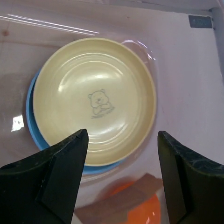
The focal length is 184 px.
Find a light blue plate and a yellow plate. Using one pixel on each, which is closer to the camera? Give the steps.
Light blue plate: pixel (30, 122), depth: about 24.8 cm
Yellow plate: pixel (95, 100), depth: about 30.8 cm
Comparison: 24.8 < 30.8
Answer: light blue plate
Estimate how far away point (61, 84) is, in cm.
27.5
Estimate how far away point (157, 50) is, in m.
0.416
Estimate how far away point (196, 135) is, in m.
0.482
